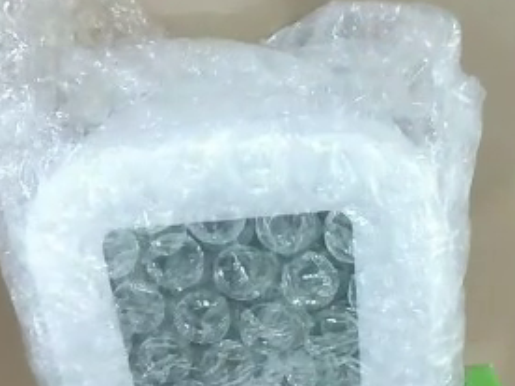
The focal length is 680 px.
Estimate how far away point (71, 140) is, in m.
0.098
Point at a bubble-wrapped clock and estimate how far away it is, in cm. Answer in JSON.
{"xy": [230, 222], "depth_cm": 10.0}
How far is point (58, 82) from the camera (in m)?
0.104
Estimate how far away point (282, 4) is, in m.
0.148
